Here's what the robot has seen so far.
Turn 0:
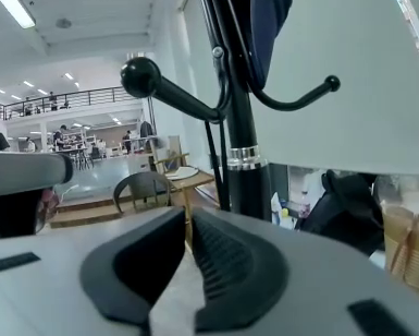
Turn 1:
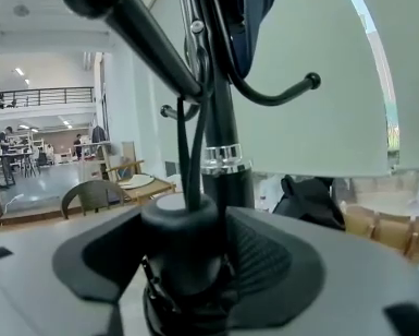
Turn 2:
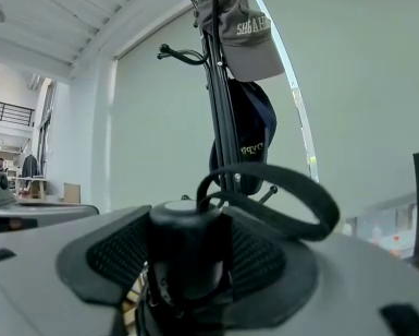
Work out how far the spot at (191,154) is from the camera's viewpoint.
1.12 m.

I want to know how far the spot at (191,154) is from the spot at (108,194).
1.10 m.

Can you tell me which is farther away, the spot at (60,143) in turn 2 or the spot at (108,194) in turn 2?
The spot at (60,143) in turn 2.

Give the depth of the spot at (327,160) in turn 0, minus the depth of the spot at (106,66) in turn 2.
-0.83 m.

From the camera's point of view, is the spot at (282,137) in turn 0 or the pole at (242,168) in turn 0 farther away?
The spot at (282,137) in turn 0.

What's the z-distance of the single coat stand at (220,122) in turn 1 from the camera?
0.14 m.

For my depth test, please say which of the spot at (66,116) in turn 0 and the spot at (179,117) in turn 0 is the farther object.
The spot at (66,116) in turn 0.

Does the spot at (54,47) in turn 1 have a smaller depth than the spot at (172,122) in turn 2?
Nope.

